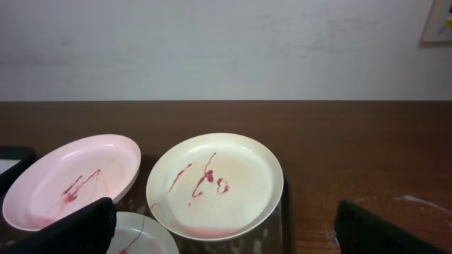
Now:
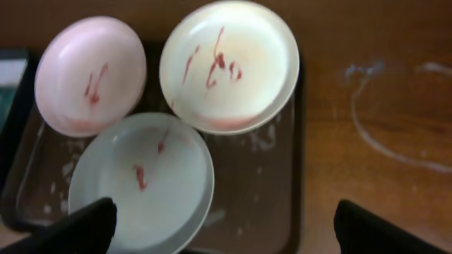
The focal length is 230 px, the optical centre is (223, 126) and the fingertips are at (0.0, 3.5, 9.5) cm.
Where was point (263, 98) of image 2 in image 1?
[247, 211]
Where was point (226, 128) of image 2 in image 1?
[205, 236]
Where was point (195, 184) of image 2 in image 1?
out of view
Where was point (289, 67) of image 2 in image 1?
[274, 184]
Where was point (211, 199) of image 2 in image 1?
out of view
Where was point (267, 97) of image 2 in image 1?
[252, 210]
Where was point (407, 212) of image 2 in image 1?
out of view
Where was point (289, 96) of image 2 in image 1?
[274, 209]
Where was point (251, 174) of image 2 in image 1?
out of view
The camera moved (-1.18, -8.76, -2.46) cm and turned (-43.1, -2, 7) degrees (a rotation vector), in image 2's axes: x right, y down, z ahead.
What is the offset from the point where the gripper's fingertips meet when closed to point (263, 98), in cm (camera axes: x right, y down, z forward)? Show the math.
Same point in image 1: (247, 211)
Lens distortion: small
Without the rotation = (247, 211) rotated by (43.1, 2, -7) degrees = (255, 25)
Shift in y = 25 - 98 = -73 px
Pixels from centre = 25 - 126 = -101 px
Depth = (focal length × move down - pixels from centre × move ahead) / shift = (230 × (-8.76) - (-101) × (-2.46)) / (-73) = (-2014.8 - 248.46) / (-73) = -2263.26 / (-73) = 31.0 cm
Right of the camera = (x - centre x) × depth / focal length = (263 - 223) × 31.0 / 230 = 5.4 cm
Down from the camera = (y - centre y) × depth / focal length = (98 - 126) × 31.0 / 230 = -3.8 cm
Offset = (right, down, depth) - fingertips = (5.4, -3.8, 31.0) - (0.0, 3.5, 9.5) = (5.4, -7.3, 21.5) cm
Between the fingers? no
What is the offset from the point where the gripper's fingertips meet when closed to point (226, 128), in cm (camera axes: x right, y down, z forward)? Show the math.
Same point in image 1: (205, 236)
Lens distortion: small
Without the rotation = (205, 236) rotated by (43.1, 2, -7) degrees = (216, 55)
Shift in y = 55 - 128 = -73 px
Pixels from centre = 55 - 126 = -71 px
Depth = (focal length × move down - pixels from centre × move ahead) / shift = (230 × (-8.76) - (-71) × (-2.46)) / (-73) = (-2014.8 - 174.66) / (-73) = -2189.46 / (-73) = 30.0 cm
Right of the camera = (x - centre x) × depth / focal length = (226 - 223) × 30.0 / 230 = 0.4 cm
Down from the camera = (y - centre y) × depth / focal length = (128 - 126) × 30.0 / 230 = 0.3 cm
Offset = (right, down, depth) - fingertips = (0.4, 0.3, 30.0) - (0.0, 3.5, 9.5) = (0.4, -3.2, 20.5) cm
Between the fingers? no
